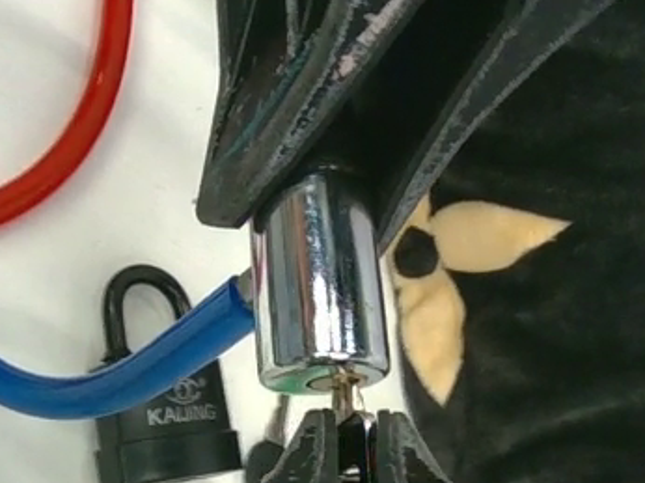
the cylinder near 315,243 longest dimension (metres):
0.04
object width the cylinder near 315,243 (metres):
0.02
